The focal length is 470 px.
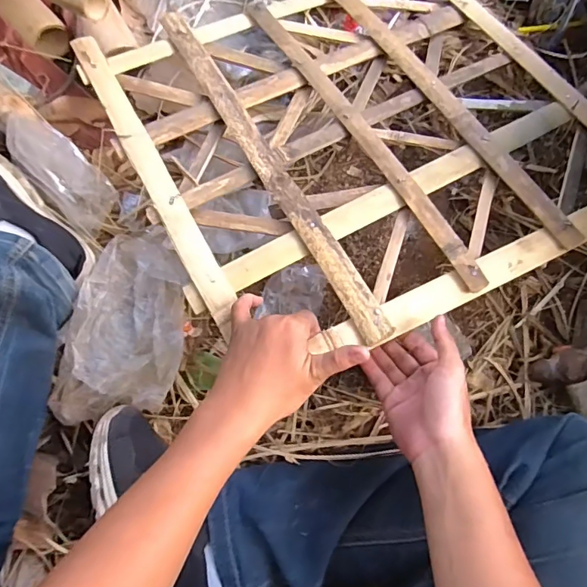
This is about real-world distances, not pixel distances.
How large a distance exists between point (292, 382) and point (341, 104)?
358 mm

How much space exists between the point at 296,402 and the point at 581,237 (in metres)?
0.347

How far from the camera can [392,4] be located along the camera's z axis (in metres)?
0.667

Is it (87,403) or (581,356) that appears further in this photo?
(87,403)

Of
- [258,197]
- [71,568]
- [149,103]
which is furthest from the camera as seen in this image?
[149,103]

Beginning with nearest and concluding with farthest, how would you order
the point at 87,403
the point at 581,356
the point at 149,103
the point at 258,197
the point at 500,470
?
the point at 500,470
the point at 581,356
the point at 87,403
the point at 258,197
the point at 149,103

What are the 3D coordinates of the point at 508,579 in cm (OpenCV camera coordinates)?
(14.6, 19.3, 31.3)

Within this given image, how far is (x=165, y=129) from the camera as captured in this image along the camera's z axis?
22.80 inches

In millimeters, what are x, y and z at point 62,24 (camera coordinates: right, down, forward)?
(-321, -377, 684)

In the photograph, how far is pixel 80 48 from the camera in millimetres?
633

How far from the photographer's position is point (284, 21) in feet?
2.212

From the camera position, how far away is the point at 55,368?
0.588 metres

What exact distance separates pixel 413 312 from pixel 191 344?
0.280 meters

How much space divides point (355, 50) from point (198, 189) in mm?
301

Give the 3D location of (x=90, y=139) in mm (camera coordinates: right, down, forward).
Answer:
(-285, -219, 694)

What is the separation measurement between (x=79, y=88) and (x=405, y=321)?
0.560m

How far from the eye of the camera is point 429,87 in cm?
56.3

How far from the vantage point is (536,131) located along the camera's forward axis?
1.758ft

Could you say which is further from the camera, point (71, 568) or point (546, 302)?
point (546, 302)

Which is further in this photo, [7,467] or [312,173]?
[312,173]

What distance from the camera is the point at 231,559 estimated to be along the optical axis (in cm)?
48.6

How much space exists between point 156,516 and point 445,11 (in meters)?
0.707

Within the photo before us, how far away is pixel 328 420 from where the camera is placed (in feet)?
1.807
